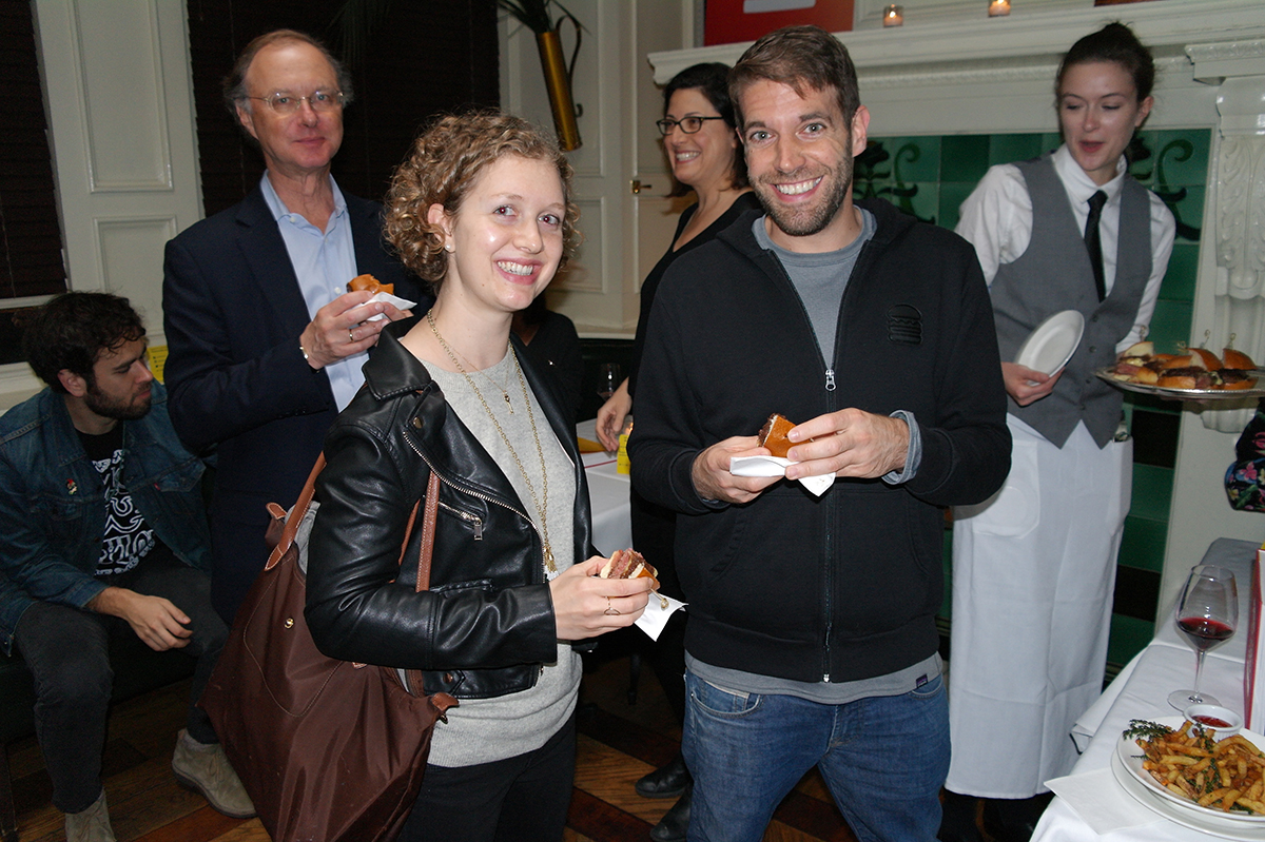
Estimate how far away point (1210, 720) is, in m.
1.444
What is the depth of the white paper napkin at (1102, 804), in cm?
131.3
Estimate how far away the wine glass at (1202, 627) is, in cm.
158.0
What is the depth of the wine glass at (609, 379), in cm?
334.6
